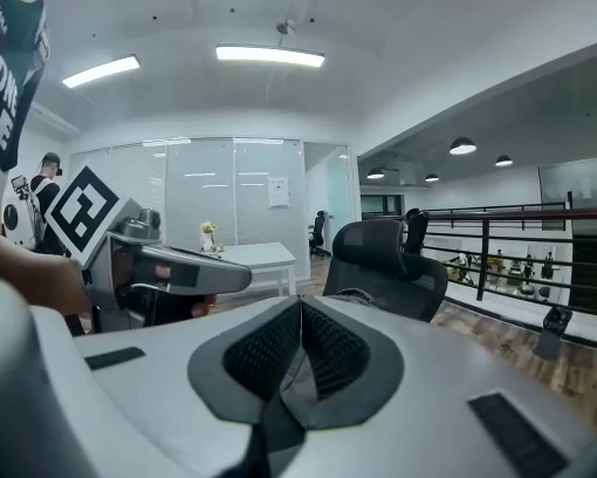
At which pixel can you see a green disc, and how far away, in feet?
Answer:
I can't spot any green disc.
